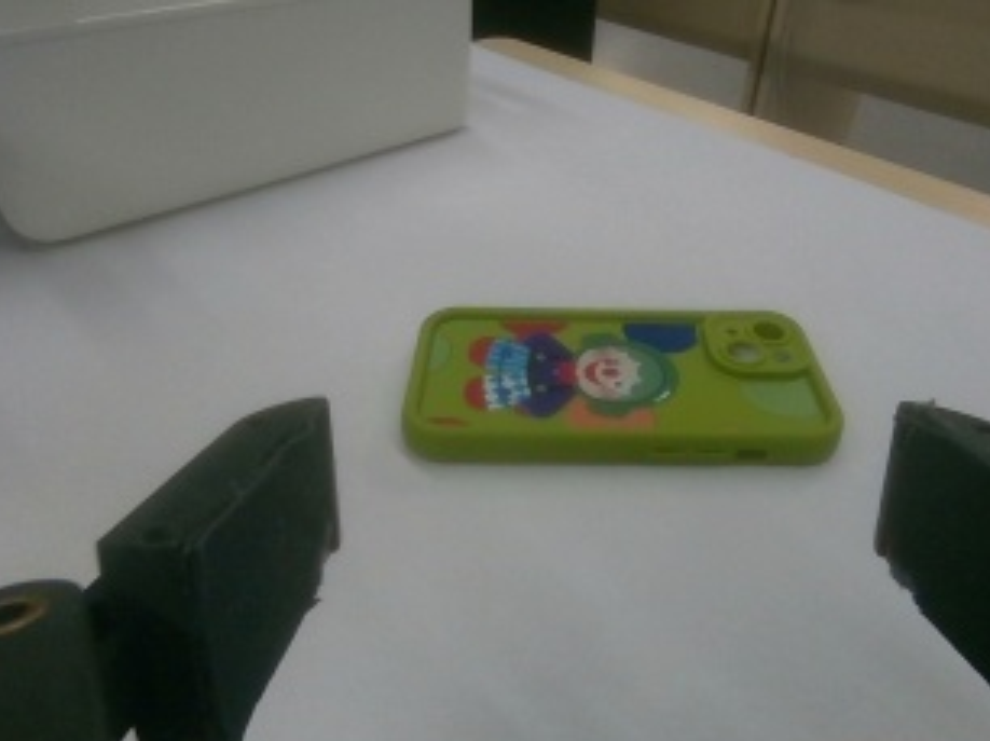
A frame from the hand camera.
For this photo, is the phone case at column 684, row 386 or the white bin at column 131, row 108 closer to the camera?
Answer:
the phone case
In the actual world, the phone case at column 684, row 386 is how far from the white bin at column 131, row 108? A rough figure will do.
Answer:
28 centimeters
